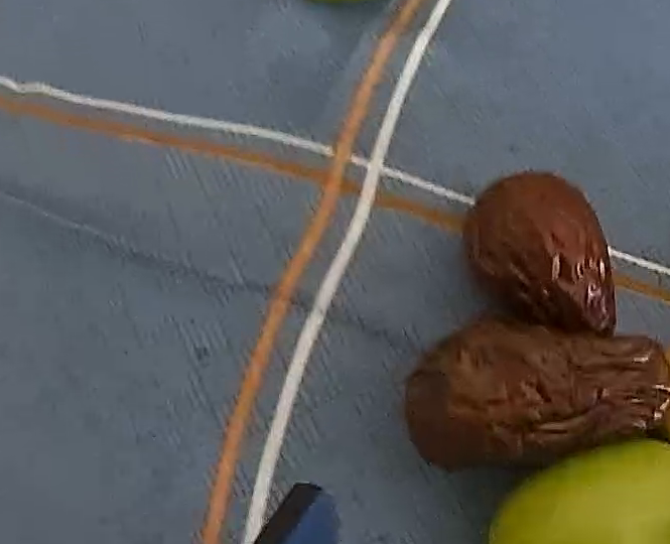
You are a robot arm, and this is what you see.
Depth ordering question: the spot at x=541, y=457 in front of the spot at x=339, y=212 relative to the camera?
Yes
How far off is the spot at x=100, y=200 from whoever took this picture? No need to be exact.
About 164mm
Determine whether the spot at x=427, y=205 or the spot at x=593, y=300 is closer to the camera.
The spot at x=593, y=300
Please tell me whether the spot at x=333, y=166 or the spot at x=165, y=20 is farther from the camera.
The spot at x=165, y=20
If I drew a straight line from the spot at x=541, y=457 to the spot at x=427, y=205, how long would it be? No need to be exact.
About 72mm
